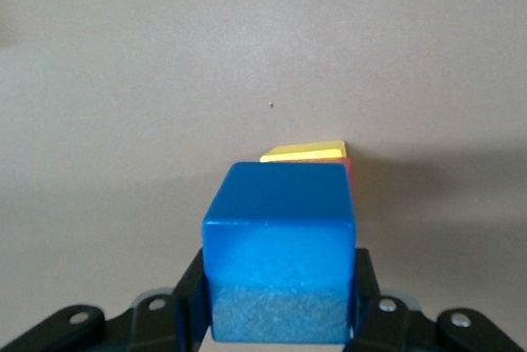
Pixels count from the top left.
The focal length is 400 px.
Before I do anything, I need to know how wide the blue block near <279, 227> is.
about 4.9 cm
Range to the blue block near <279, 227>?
about 12.8 cm
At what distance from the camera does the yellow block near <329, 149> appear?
about 26.3 cm
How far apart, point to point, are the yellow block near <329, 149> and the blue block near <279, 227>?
about 13.8 cm
